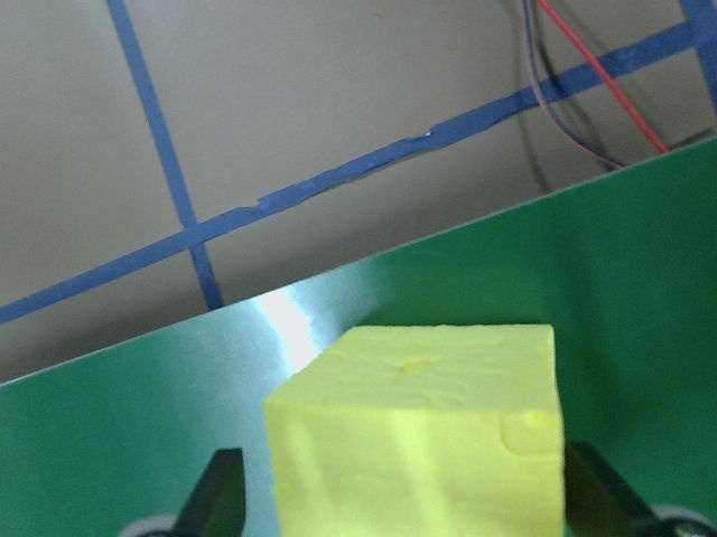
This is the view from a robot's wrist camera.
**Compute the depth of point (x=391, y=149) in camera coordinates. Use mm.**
227 millimeters

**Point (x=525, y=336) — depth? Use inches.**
5.6 inches

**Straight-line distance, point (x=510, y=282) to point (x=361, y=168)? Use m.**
0.105 meters

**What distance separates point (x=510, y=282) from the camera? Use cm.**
15.1 centimeters

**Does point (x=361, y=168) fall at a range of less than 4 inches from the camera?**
no

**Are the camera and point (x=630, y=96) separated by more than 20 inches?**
no

